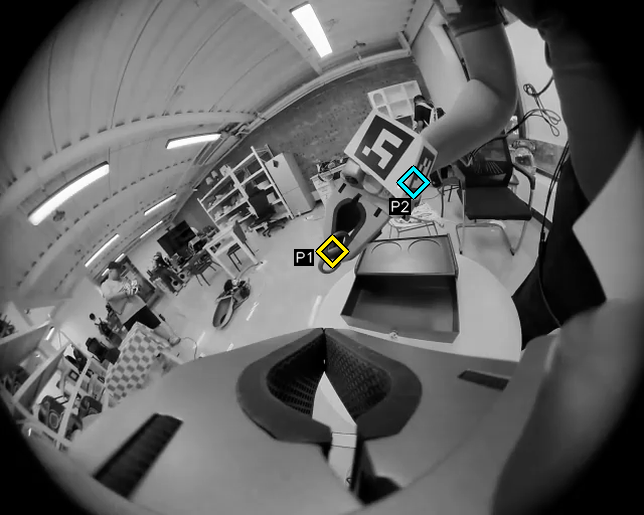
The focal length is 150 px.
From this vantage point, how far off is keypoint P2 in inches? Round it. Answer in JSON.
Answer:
{"answer_in": 8}
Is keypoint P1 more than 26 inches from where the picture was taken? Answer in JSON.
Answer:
{"answer": false}
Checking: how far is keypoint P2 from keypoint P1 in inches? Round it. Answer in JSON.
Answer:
{"answer_in": 8}
